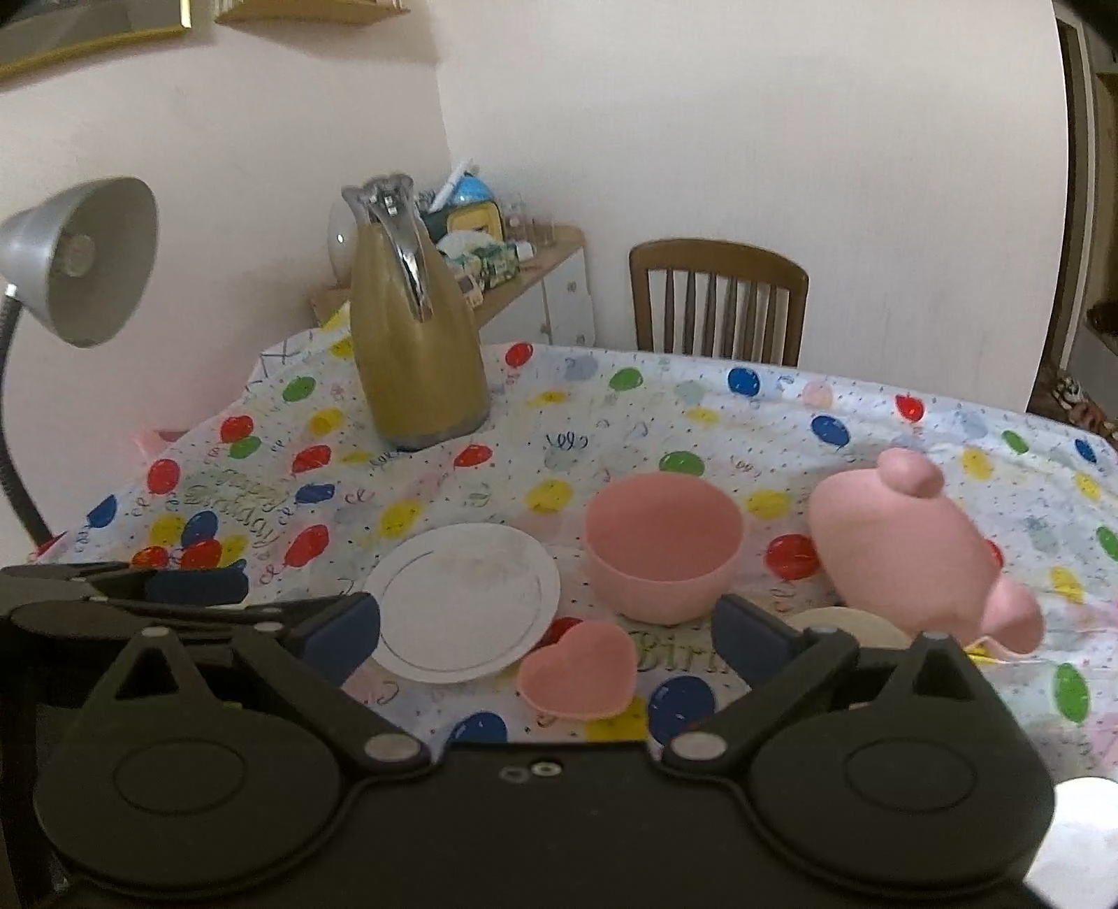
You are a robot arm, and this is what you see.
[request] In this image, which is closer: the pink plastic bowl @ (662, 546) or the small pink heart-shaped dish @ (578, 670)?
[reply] the small pink heart-shaped dish
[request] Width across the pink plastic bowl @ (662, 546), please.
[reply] around 10.5 cm
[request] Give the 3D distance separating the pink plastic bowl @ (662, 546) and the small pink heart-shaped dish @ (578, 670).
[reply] around 11.3 cm
